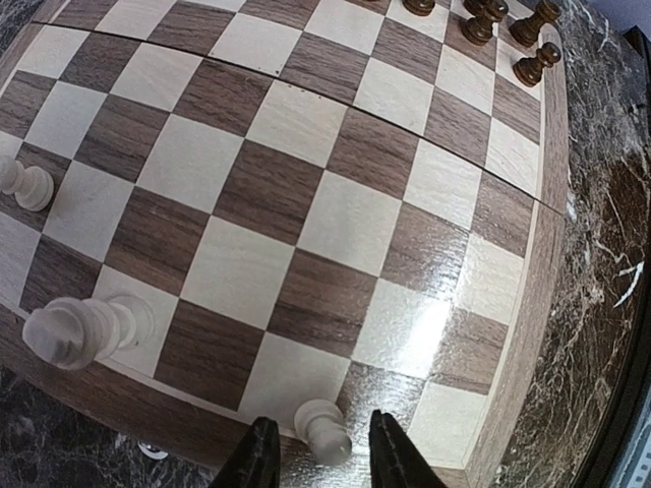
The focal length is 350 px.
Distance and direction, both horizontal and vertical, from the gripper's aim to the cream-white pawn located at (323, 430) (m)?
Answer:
left 0.000, down 0.006
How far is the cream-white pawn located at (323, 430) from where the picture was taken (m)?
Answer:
0.098
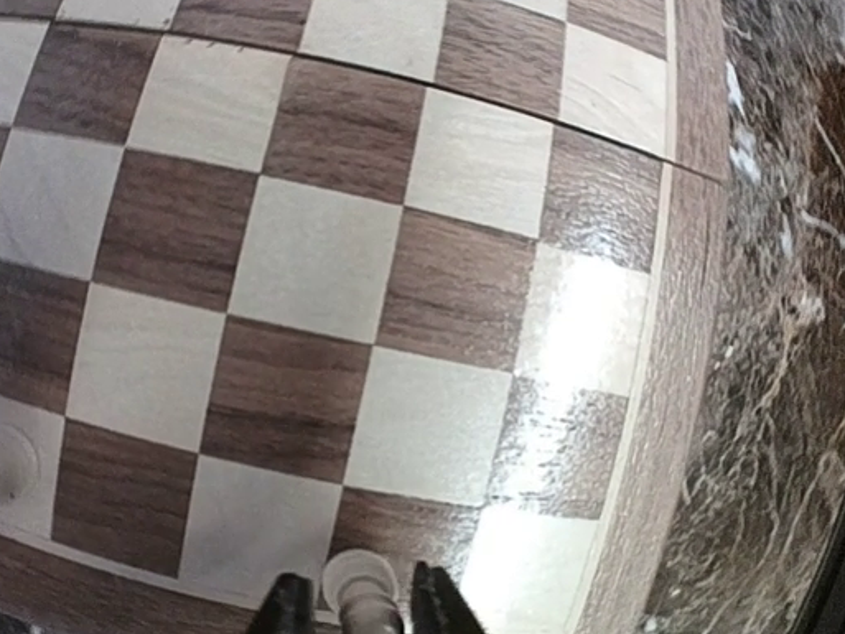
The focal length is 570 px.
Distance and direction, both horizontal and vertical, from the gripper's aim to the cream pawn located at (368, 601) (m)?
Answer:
right 0.001, down 0.004
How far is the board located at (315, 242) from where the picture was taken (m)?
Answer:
0.115
